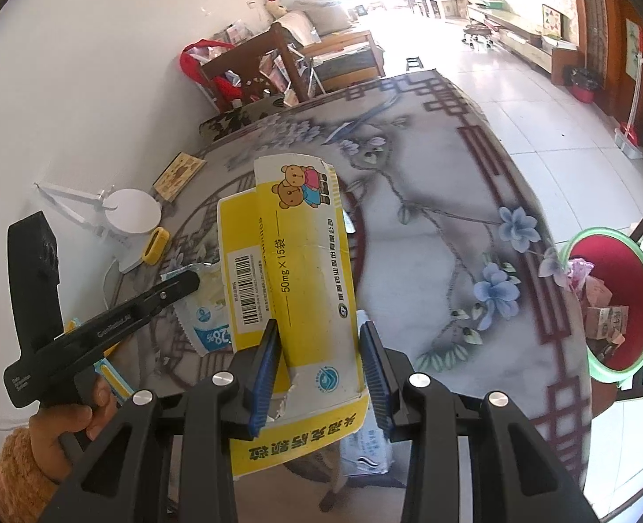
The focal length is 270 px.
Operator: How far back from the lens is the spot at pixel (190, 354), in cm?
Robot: 36.7 centimetres.
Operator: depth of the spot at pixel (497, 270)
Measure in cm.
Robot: 25.6 centimetres.
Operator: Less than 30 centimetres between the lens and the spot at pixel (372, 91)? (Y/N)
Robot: N.
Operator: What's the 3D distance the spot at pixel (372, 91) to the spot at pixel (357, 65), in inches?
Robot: 66.1 inches.
